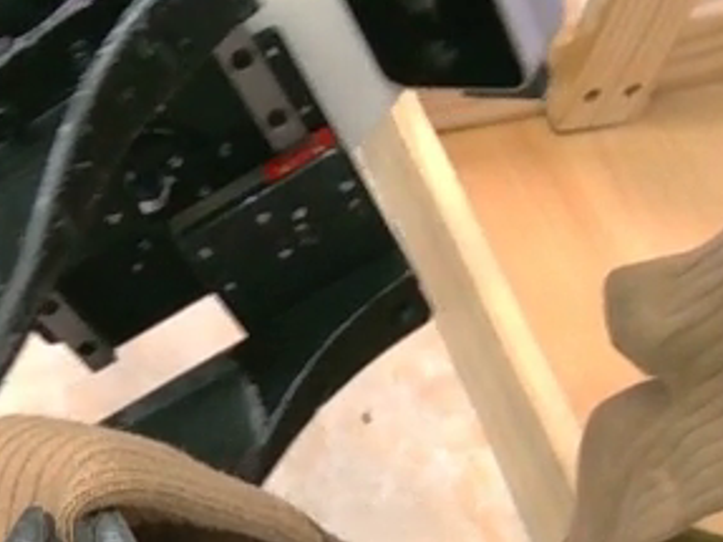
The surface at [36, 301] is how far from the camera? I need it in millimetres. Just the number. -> 206
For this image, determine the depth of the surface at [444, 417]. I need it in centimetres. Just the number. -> 50.0
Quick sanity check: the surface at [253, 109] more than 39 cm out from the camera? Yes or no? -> no
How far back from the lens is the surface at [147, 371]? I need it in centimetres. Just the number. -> 49.6
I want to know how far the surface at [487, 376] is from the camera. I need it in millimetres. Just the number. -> 483
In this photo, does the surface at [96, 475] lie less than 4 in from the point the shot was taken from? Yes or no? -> no
